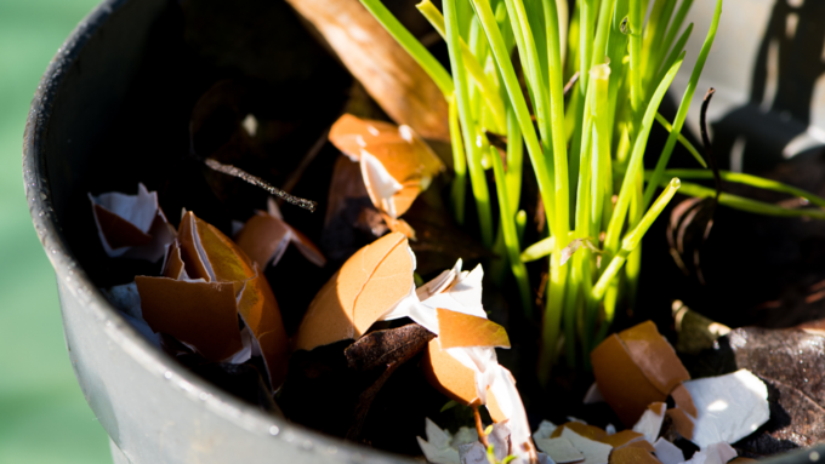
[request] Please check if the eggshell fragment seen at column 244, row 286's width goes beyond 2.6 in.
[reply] no
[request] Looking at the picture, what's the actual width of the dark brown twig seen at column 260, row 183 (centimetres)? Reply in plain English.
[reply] To fit around the dark brown twig seen at column 260, row 183, the fingers should spread 0.2 cm.
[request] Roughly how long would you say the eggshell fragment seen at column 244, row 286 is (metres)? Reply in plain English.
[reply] Along its longest axis, the eggshell fragment seen at column 244, row 286 measures 0.044 m.
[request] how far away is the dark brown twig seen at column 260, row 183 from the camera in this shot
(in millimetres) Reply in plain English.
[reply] The estimated depth of the dark brown twig seen at column 260, row 183 from the camera is 226 mm.
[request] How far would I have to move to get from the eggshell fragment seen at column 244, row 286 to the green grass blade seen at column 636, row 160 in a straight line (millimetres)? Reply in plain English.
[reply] The eggshell fragment seen at column 244, row 286 and the green grass blade seen at column 636, row 160 are 100 mm apart.
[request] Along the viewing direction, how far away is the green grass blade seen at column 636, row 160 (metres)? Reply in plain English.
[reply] Seen from the camera, the green grass blade seen at column 636, row 160 lies at a depth of 0.210 m.
